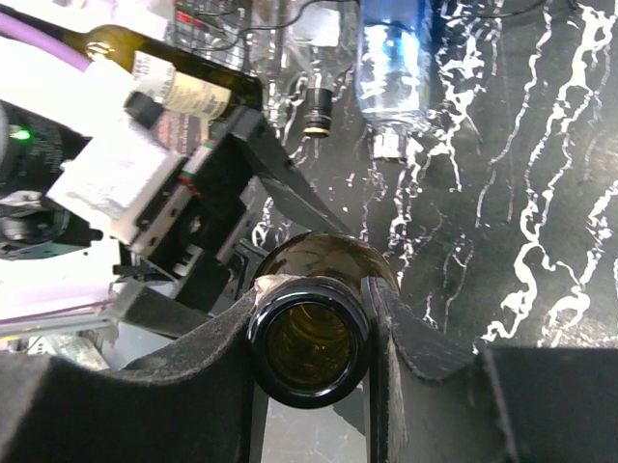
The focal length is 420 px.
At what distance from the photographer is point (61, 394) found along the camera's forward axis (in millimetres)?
34

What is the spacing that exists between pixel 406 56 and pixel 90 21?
0.39 metres

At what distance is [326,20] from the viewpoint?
41.9cm

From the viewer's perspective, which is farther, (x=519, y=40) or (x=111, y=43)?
(x=111, y=43)

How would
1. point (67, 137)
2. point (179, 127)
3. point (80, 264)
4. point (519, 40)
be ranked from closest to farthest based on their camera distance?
point (67, 137)
point (519, 40)
point (80, 264)
point (179, 127)

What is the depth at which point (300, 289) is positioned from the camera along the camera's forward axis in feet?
0.35

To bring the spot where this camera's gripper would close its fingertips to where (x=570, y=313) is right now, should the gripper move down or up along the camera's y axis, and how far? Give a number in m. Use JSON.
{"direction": "down", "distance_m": 0.048}

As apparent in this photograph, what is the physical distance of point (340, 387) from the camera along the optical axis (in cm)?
10.5

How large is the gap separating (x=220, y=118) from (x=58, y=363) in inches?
23.11

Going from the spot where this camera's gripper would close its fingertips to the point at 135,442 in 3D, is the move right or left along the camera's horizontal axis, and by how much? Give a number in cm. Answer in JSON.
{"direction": "left", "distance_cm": 1.8}

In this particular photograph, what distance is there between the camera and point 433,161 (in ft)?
1.36

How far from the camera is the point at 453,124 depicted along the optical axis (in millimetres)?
400

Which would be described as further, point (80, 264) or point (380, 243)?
point (80, 264)

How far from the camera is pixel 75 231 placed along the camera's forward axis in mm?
324

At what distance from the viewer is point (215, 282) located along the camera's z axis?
29.2cm

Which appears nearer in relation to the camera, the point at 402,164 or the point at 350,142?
the point at 402,164

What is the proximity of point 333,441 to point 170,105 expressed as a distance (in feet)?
1.49

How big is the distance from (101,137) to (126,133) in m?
0.01

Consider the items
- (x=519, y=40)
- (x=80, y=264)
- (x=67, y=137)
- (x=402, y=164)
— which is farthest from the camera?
(x=80, y=264)

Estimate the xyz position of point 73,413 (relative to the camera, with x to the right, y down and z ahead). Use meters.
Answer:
(-0.018, 0.014, 0.034)

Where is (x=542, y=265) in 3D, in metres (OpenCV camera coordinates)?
(0.199, 0.029, 0.339)

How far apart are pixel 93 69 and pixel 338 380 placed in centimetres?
18.3

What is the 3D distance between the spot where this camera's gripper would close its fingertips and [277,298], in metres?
0.04

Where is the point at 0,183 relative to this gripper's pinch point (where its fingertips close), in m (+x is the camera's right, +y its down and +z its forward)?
(-0.164, -0.044, 0.081)

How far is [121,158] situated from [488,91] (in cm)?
32.3

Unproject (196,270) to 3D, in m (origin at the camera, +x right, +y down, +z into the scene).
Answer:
(-0.070, 0.025, 0.271)

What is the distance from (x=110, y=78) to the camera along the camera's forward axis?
202 millimetres
